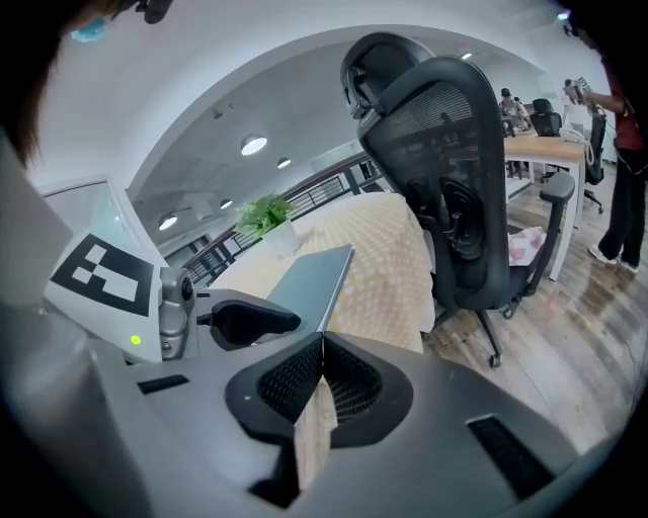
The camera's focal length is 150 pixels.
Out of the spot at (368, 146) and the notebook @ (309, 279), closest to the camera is the notebook @ (309, 279).
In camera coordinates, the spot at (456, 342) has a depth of 57.5 centimetres.
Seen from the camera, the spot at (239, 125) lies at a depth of 256.6 centimetres.
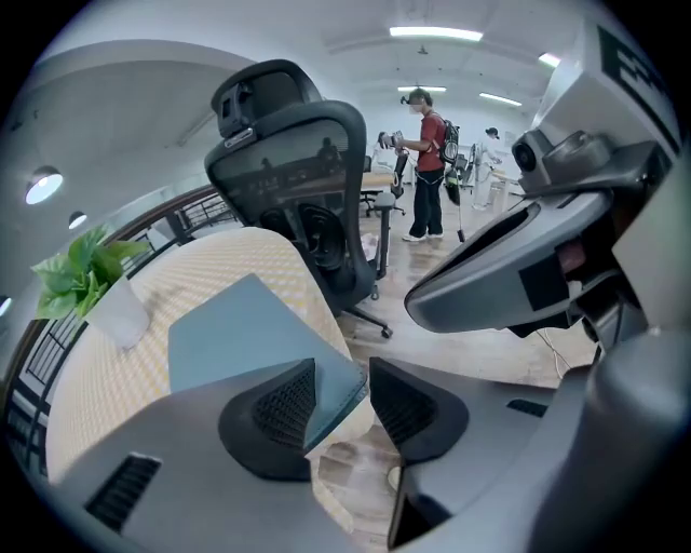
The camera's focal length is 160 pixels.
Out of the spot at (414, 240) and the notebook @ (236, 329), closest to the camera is the notebook @ (236, 329).
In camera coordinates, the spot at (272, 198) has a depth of 44.1 centimetres.
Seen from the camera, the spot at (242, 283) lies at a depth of 21.0 centimetres.
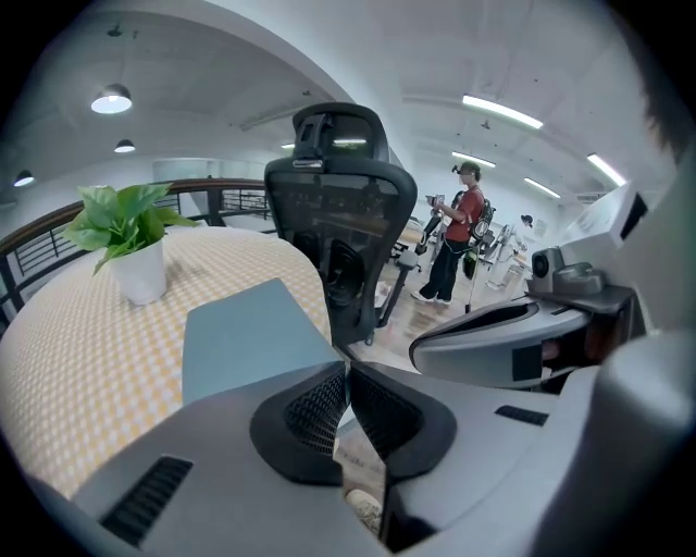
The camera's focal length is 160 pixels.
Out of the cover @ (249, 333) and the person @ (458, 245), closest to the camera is the cover.
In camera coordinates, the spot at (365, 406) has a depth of 8.5 centimetres.
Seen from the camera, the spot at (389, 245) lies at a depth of 42.9 centimetres.
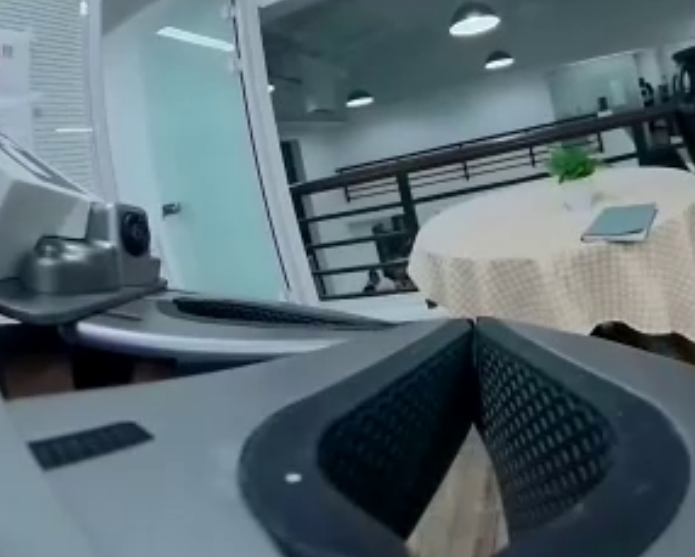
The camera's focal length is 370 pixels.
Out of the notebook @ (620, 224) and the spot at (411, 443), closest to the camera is the spot at (411, 443).
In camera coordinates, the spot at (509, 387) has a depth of 9.4 centimetres.
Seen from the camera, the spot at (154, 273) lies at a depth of 16.8 centimetres.
